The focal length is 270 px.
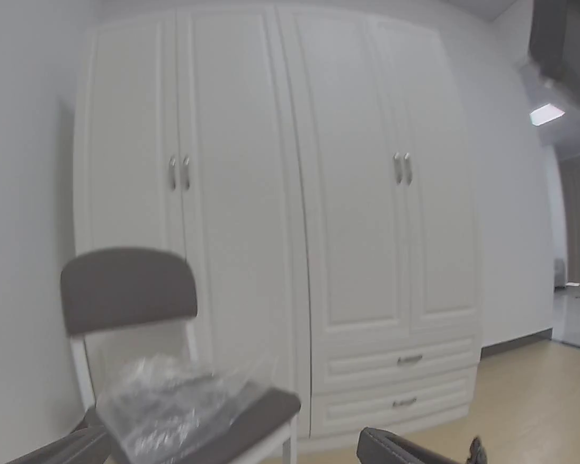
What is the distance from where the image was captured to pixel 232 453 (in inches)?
13.20

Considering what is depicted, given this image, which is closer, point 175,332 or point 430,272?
point 175,332

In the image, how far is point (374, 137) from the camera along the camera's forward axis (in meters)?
1.033

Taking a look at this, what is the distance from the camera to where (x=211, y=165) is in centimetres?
89.5

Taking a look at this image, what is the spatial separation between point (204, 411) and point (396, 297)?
2.642ft

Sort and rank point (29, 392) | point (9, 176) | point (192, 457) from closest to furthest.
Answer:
point (192, 457), point (29, 392), point (9, 176)

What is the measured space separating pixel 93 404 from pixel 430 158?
1372 mm

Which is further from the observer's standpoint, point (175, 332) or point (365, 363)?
point (365, 363)

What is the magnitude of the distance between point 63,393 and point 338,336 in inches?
44.34

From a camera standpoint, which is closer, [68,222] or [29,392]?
[29,392]

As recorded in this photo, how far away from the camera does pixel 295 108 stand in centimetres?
98.1

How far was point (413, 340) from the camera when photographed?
3.196ft

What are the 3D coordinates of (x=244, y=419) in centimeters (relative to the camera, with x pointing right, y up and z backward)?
(-7.4, -34.9, -43.4)

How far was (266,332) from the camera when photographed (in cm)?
86.5

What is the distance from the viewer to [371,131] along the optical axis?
1034 mm

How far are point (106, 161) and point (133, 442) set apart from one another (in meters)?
0.881

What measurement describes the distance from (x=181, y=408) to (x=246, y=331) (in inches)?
18.77

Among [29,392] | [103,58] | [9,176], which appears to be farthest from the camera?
[103,58]

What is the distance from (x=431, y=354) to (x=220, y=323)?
835 mm

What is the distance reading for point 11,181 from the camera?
66.1 cm

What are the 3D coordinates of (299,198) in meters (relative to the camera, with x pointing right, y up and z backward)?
(0.031, 0.112, -0.942)

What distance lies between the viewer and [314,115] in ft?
3.255

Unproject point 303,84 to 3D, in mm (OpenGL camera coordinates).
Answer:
(65, 544, -1001)
